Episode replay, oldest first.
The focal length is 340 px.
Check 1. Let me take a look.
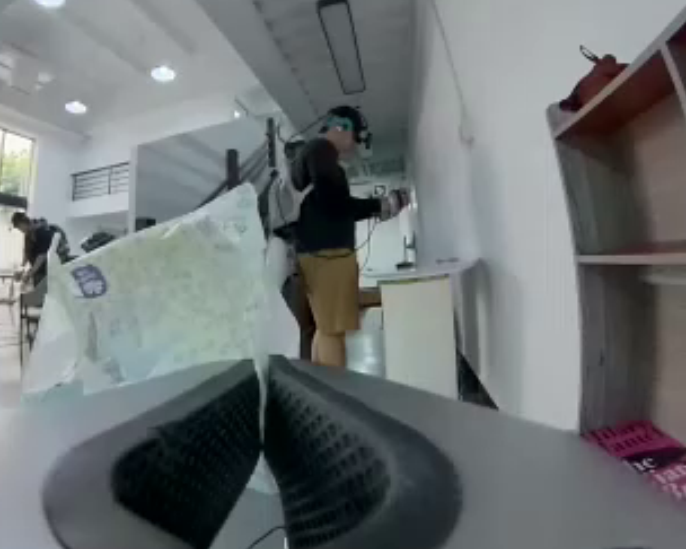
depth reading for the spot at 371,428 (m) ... 0.08
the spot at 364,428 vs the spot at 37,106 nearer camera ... spot at 364,428
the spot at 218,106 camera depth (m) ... 4.67
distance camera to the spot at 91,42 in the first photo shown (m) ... 2.77
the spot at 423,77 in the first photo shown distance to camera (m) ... 2.57
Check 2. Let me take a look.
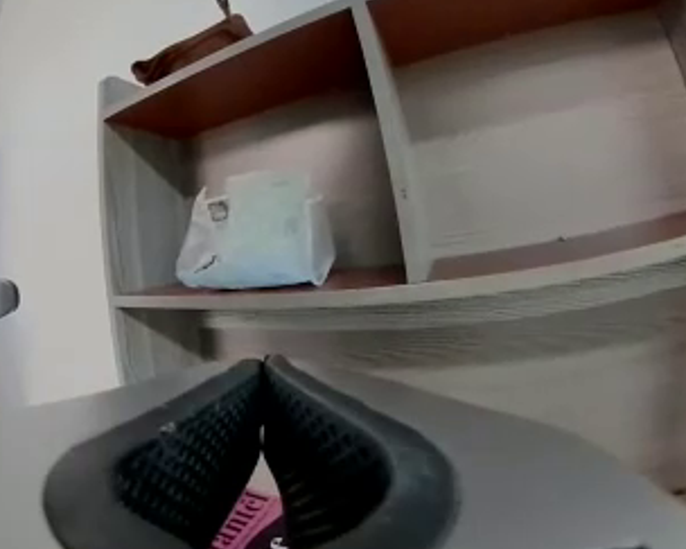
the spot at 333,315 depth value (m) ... 0.39
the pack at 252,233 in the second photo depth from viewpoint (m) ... 0.27
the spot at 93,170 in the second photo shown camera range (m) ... 0.50
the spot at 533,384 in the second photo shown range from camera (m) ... 0.34
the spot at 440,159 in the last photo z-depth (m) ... 0.33
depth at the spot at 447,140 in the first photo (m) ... 2.18
